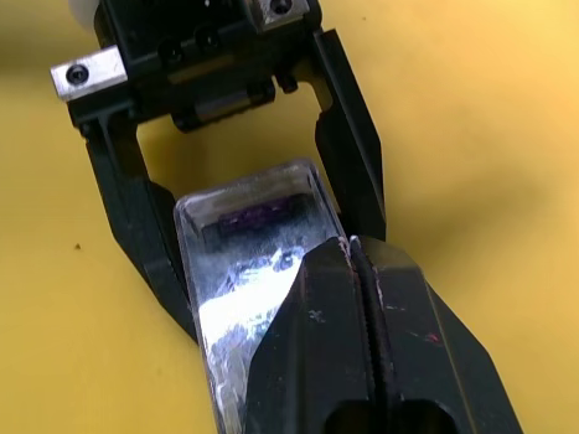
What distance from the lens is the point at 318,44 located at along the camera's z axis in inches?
5.52

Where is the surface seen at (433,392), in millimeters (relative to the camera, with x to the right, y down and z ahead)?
(17, 21, 58)

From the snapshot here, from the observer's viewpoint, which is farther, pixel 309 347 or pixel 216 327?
pixel 216 327

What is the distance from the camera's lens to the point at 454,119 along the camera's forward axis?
0.17 meters

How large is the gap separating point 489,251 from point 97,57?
0.410 feet

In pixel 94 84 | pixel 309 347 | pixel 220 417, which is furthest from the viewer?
pixel 94 84

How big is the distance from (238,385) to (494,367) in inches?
2.21

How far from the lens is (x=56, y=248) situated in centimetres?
16.0

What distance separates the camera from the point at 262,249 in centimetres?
11.8

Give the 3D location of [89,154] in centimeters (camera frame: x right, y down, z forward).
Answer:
(-5.6, -1.8, 13.9)

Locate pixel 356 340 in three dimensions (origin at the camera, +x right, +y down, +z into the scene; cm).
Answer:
(0.9, 1.6, 6.4)

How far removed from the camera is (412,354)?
6.2 centimetres

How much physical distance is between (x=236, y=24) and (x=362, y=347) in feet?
0.31

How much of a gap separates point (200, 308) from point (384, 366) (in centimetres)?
6.1

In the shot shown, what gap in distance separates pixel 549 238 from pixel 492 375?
9.9 centimetres

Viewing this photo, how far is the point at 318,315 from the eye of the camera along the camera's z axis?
6.7 centimetres

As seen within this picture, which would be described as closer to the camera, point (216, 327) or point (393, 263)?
point (393, 263)

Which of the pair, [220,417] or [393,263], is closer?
[393,263]

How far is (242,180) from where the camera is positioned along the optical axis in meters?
0.12

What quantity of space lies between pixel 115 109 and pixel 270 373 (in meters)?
0.10

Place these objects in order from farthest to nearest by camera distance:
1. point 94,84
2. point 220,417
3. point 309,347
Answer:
point 94,84
point 220,417
point 309,347

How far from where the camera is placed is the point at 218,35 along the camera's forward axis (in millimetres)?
125

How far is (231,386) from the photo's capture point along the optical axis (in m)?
0.10
